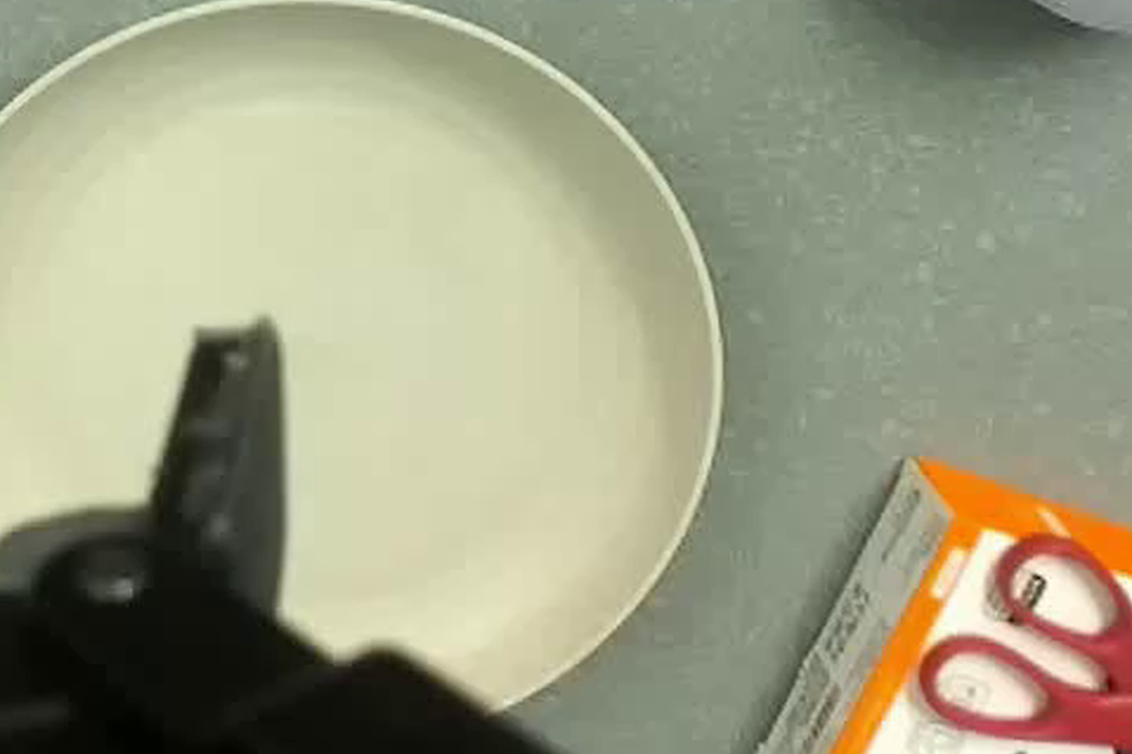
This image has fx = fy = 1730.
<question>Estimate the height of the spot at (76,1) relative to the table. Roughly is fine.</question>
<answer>It's 0.00 m up.</answer>
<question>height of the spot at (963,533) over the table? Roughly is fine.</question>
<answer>Its height is 0.04 m.</answer>
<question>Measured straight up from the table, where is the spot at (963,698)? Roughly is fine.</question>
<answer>Its height is 0.06 m.</answer>
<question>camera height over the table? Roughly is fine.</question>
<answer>It's 0.51 m up.</answer>
